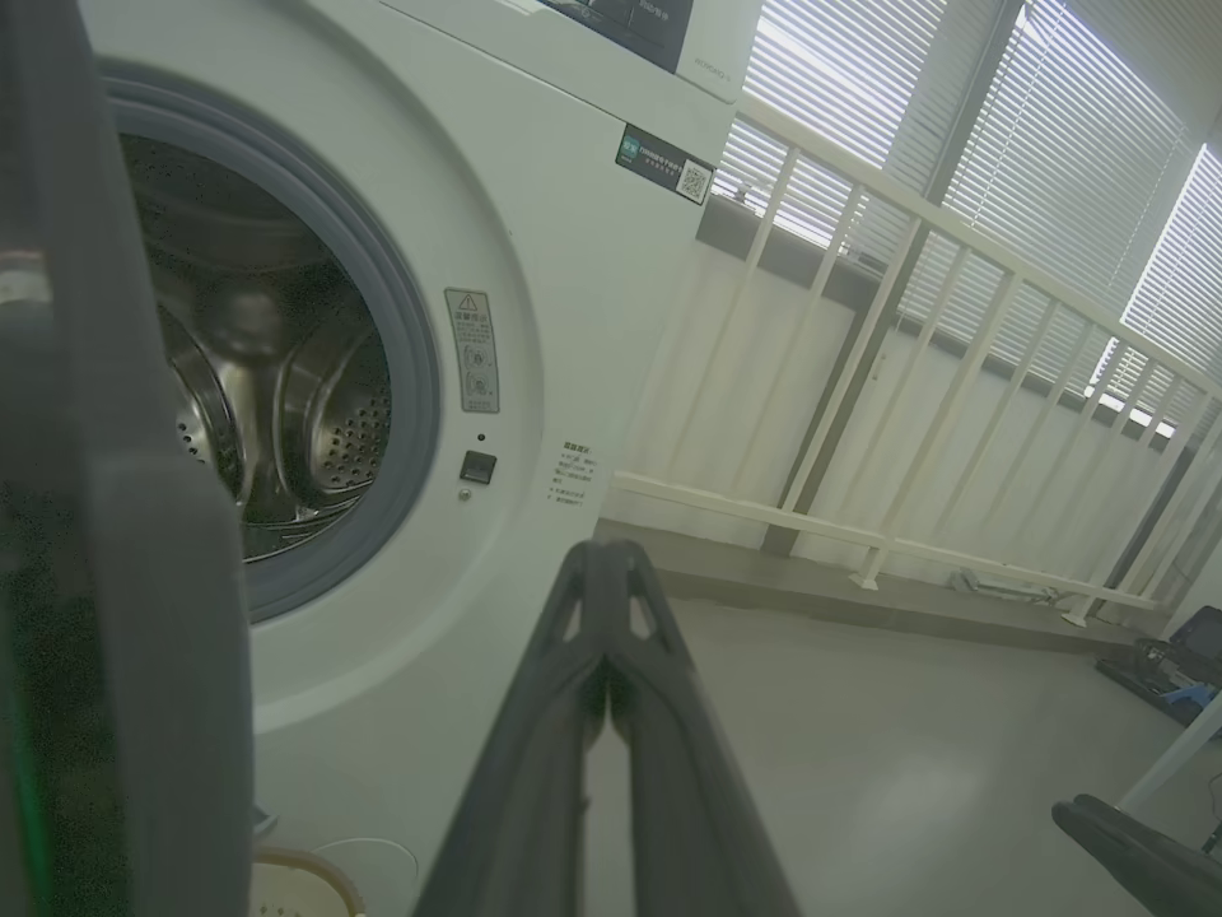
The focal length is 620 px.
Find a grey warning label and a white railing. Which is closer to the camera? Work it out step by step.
Grey warning label: pixel (467, 301), depth ≈ 40.8 cm
White railing: pixel (1096, 507), depth ≈ 213.3 cm
Depths: 40.8 < 213.3
Closer: grey warning label
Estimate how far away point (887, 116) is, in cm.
146.7
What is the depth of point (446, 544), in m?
0.463
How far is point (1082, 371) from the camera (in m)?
1.870
